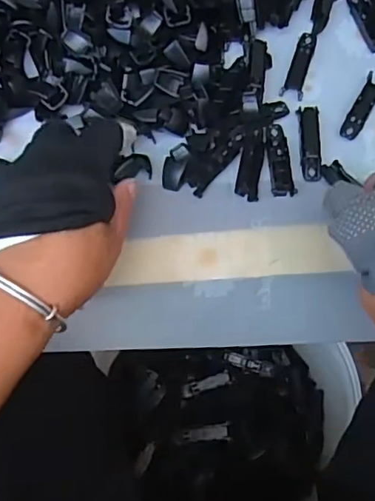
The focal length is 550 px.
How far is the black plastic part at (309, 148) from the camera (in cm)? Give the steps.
Edge pixels: (307, 106), (312, 181)
True size ≈ 5.8 cm
Apparent size = √((312 − 307)² + (181 − 106)²) = 75 px
Depth = focal length × true size ÷ apparent size = 550 × 5.8 ÷ 75 = 42.5 cm
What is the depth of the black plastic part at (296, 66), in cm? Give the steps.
Edge pixels: (314, 35), (297, 98)
True size ≈ 5.4 cm
Apparent size = √((314 − 297)² + (98 − 35)²) = 65 px
Depth = focal length × true size ÷ apparent size = 550 × 5.4 ÷ 65 = 45.7 cm
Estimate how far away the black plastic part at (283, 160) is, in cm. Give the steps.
Edge pixels: (271, 124), (285, 196)
True size ≈ 5.6 cm
Apparent size = √((285 − 271)² + (196 − 124)²) = 73 px
Depth = focal length × true size ÷ apparent size = 550 × 5.6 ÷ 73 = 42.2 cm
